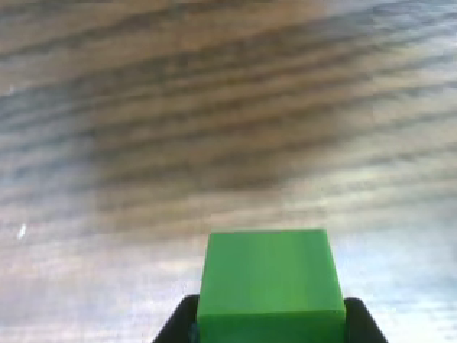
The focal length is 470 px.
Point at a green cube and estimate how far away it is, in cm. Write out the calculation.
Pixel: (272, 306)
Edges: (198, 324), (344, 317)
Span in the image = √((344 - 198)² + (324 - 317)²) = 146 px
True span ≈ 2.6 cm
Distance from the camera = focal length × true span / span in the image = 470 × 2.6 / 146 = 8.4 cm
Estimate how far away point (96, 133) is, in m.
0.14
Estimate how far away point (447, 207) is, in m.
0.15
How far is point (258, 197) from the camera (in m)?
0.15
